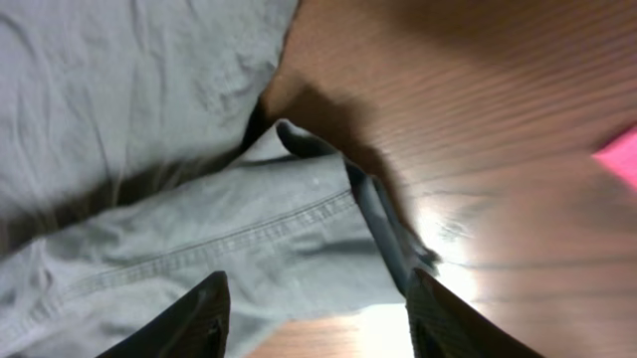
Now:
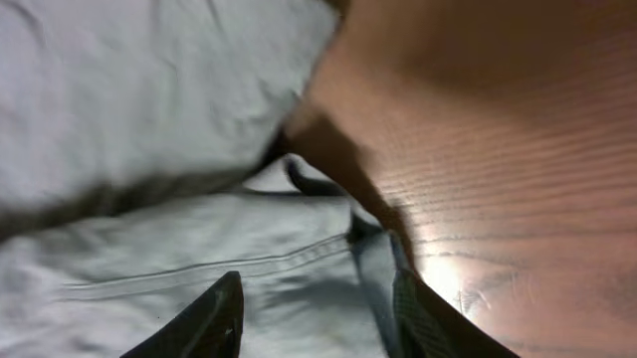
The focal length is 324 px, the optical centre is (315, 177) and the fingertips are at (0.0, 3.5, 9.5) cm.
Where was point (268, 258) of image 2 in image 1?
[280, 220]
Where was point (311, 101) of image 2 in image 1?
[286, 69]
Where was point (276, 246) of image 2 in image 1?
[284, 208]
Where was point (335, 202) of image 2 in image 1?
[329, 159]
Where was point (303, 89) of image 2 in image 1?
[277, 58]
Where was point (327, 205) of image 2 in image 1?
[323, 163]
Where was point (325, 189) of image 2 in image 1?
[317, 148]
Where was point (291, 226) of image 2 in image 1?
[293, 188]
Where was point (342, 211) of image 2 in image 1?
[338, 167]
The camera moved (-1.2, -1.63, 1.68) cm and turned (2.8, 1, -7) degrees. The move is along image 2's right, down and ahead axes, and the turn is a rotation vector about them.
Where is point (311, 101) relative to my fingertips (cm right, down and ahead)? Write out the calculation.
Same point in image 1: (286, 69)
Lens distortion: small
Corrected for the turn = (286, 69) rotated by (-2.8, -1, 7) degrees = (293, 83)
Disparity in x = 293 - 311 = -18 px
Pixels from centre = 293 - 315 = -22 px
Depth = (focal length · move right - pixels from centre · move ahead) / disparity = (324 · (-1.2) - (-22) · 1.68) / (-18) = (-388.8 - (-36.96)) / (-18) = -351.84 / (-18) = 19.5 cm
Right of the camera = (x - centre x) · depth / focal length = (311 - 315) · 19.5 / 324 = -0.2 cm
Down from the camera = (y - centre y) · depth / focal length = (101 - 177) · 19.5 / 324 = -4.6 cm
From the fingertips = (right, down, depth) - fingertips = (-0.2, -4.6, 19.5) - (0.0, 3.5, 9.5) = (-0.2, -8.1, 10.0) cm
Between the fingers? no
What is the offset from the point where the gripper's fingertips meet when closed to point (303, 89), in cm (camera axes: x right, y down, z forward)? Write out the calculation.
Same point in image 1: (277, 58)
Lens distortion: small
Corrected for the turn = (277, 58) rotated by (-2.8, -1, 7) degrees = (286, 71)
Disparity in y = 71 - 89 = -18 px
Pixels from centre = 71 - 177 = -106 px
Depth = (focal length · move down - pixels from centre · move ahead) / disparity = (324 · (-1.63) - (-106) · 1.68) / (-18) = (-528.12 - (-178.08)) / (-18) = -350.04 / (-18) = 19.4 cm
Right of the camera = (x - centre x) · depth / focal length = (303 - 315) · 19.4 / 324 = -0.7 cm
Down from the camera = (y - centre y) · depth / focal length = (89 - 177) · 19.4 / 324 = -5.3 cm
From the fingertips = (right, down, depth) - fingertips = (-0.7, -5.3, 19.4) - (0.0, 3.5, 9.5) = (-0.7, -8.8, 9.9) cm
Between the fingers? no
